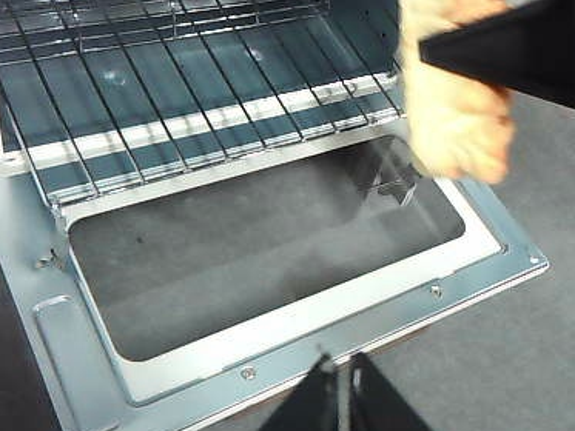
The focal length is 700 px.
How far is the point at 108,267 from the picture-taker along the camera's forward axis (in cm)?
40.6

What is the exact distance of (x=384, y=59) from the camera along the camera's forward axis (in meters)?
0.470

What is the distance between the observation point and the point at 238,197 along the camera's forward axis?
1.495 ft

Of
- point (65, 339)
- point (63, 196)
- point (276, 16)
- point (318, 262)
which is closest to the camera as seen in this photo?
point (65, 339)

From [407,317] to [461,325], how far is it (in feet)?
0.235

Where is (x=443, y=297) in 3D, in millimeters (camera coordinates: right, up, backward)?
(89, -47, -395)

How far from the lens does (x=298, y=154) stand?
452 mm

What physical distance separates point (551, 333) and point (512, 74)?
0.701ft

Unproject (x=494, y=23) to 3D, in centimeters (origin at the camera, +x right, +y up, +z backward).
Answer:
(9.1, 8.5, -30.3)

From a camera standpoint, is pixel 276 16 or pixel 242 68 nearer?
pixel 242 68

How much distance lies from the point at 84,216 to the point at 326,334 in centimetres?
16.3

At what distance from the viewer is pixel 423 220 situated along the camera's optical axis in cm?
48.0

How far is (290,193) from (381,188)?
68 millimetres

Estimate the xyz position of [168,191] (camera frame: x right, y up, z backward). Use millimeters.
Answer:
(-68, 14, -410)

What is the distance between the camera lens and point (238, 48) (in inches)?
18.22

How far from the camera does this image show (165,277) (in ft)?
1.345

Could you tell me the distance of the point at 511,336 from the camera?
44.1 cm

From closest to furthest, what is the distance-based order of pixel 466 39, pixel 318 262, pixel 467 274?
1. pixel 466 39
2. pixel 467 274
3. pixel 318 262

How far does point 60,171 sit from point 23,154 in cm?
2.4

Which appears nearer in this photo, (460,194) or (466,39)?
(466,39)

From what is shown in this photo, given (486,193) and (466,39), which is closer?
(466,39)

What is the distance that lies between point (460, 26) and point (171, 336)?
0.221m

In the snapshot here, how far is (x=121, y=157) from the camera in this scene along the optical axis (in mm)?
403
